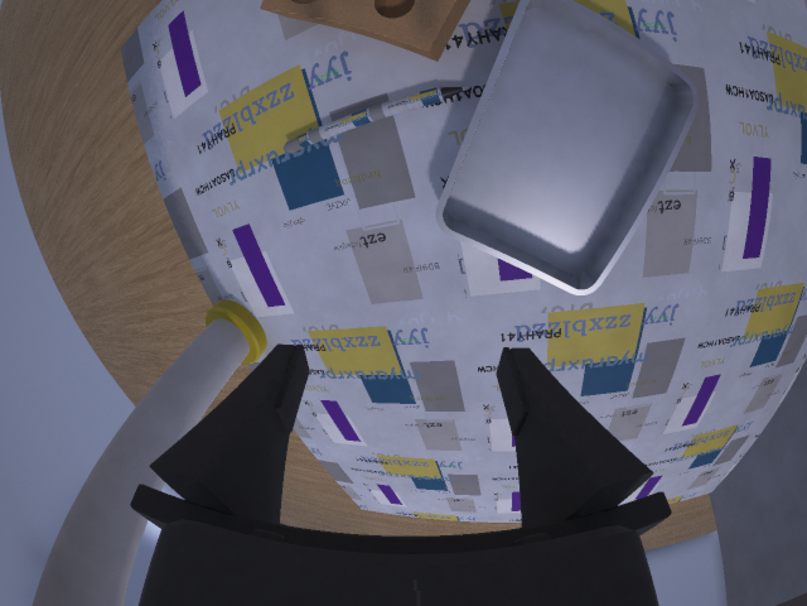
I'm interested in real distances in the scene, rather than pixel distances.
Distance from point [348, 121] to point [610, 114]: 7.3 inches
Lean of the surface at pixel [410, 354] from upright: 90°
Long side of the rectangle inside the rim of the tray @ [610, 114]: 6.8 inches
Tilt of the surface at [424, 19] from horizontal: 0°
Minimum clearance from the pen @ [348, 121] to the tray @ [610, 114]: 0.4 inches
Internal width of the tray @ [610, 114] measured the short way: 4.8 inches
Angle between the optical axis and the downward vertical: 36°
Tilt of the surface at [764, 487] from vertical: 0°
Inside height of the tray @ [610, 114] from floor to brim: 1.0 inches
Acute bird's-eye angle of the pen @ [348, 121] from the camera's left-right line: 17°
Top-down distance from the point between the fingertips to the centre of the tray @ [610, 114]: 3.5 inches
